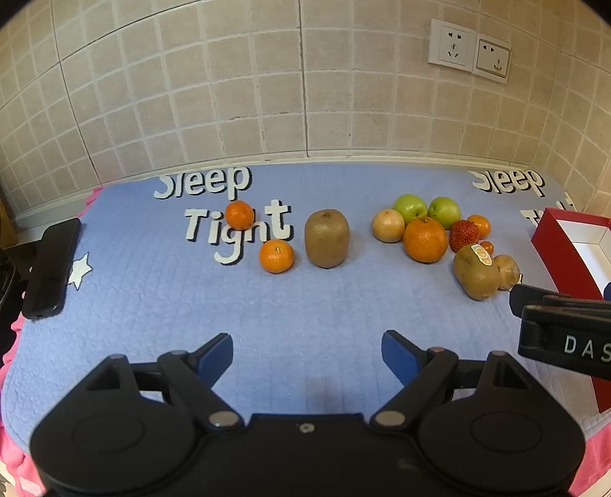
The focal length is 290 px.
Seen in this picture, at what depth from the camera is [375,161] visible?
47.5 cm

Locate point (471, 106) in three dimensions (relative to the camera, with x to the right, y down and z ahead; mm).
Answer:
(298, -299, 398)

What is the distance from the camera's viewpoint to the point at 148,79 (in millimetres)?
344

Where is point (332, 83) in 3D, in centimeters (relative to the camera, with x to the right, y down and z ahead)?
(3.7, -29.6, 38.4)

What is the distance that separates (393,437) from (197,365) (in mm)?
75

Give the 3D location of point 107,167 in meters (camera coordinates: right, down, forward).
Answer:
(-0.416, -0.210, 0.454)

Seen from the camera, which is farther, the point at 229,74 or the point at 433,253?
the point at 229,74

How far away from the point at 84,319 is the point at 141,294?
0.082 metres

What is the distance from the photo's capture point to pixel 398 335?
0.128 meters

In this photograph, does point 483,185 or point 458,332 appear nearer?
point 458,332

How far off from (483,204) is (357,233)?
0.250 metres

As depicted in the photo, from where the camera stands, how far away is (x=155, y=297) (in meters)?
0.293

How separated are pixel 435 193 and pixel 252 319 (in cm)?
35.3

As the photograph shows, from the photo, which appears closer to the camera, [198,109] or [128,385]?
[128,385]

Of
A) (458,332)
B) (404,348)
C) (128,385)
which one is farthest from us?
(458,332)

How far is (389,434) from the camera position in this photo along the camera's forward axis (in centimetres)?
5.4

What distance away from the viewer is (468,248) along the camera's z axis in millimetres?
295

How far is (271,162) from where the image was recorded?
48.2cm

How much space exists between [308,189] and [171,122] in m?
0.277

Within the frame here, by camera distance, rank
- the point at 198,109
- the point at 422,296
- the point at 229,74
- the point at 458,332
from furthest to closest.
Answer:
1. the point at 198,109
2. the point at 229,74
3. the point at 422,296
4. the point at 458,332

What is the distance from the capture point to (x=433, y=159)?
484 mm

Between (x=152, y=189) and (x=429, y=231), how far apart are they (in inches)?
18.05

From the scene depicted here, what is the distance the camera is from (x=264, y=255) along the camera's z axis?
1.043ft
